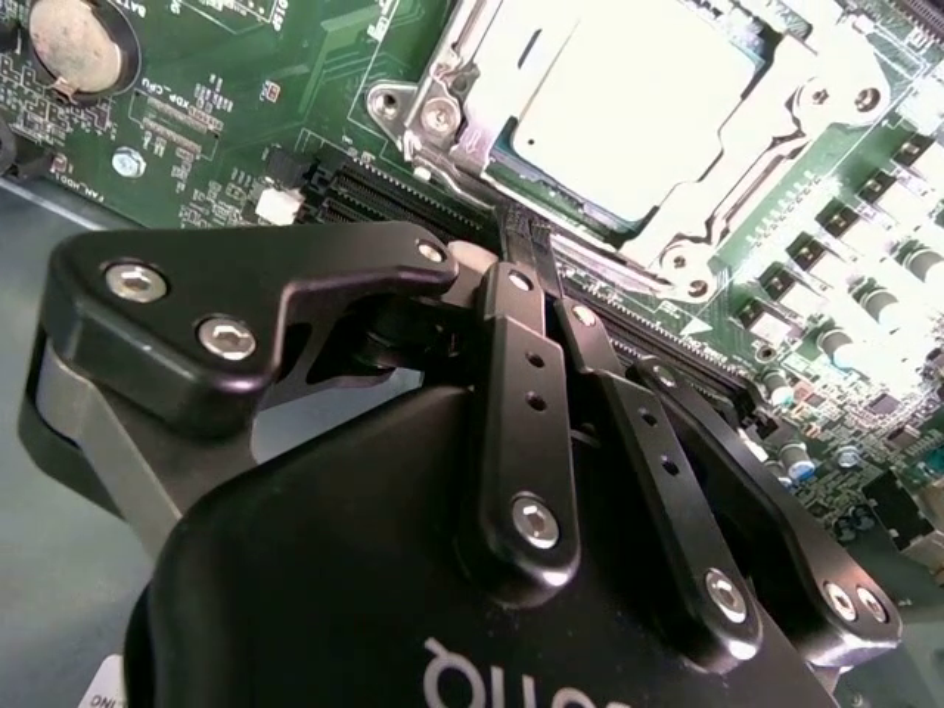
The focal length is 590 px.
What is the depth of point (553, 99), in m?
0.130
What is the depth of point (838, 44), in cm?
12.4
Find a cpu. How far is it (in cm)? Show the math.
Pixel: (634, 103)
Opposite edges: (548, 68), (720, 149)
Apparent size = √((720 − 548)² + (149 − 68)²) = 190 px
Physical size ≈ 4.4 cm
Distance from the camera = focal length × physical size ÷ apparent size = 590 × 4.4 ÷ 190 = 13.7 cm
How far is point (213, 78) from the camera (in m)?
0.139
